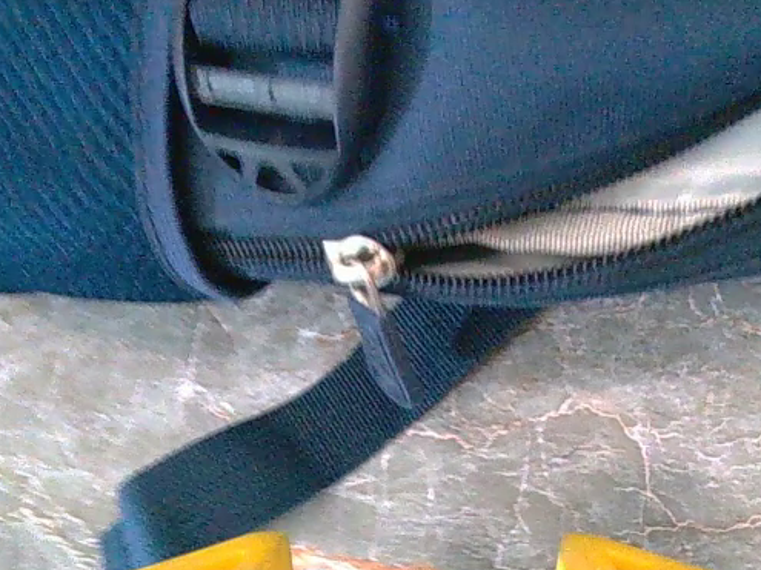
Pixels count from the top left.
the navy strap @ <239, 478> horizontal side vs hand	Left
forward gap from fingertips along the gripper's axis to the navy strap @ <239, 478>	45 mm
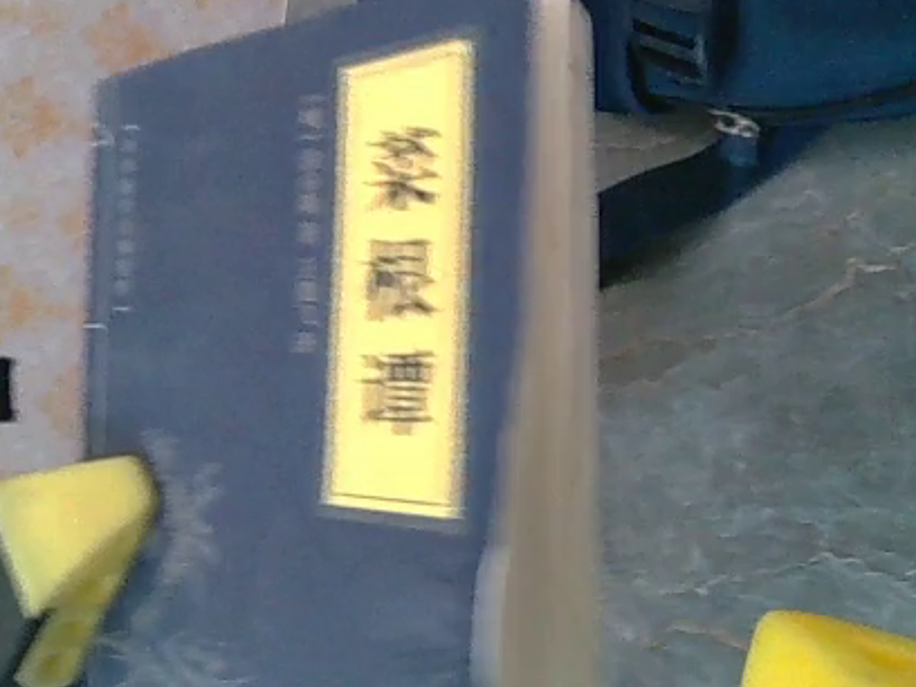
forward gap from fingertips along the gripper's axis to the pale yellow label @ <405, 104>	109 mm
